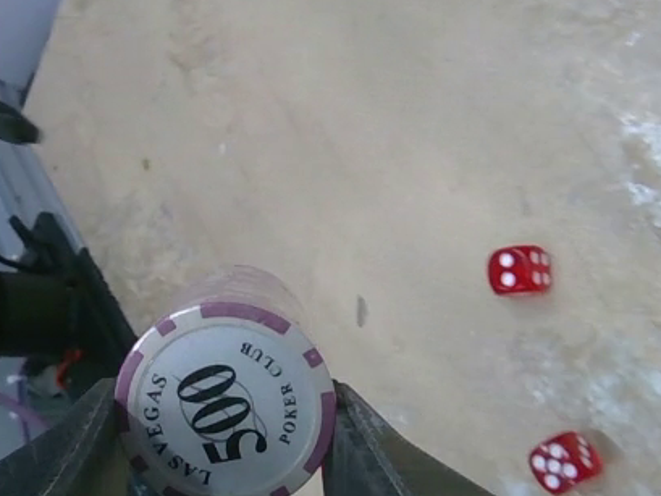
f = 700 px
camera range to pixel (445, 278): 31 cm
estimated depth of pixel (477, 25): 32 cm
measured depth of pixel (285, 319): 12 cm
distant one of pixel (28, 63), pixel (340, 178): pixel (28, 63)
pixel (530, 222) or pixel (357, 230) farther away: pixel (357, 230)
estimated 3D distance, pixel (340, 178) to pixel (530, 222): 10 cm
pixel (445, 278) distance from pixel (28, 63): 54 cm
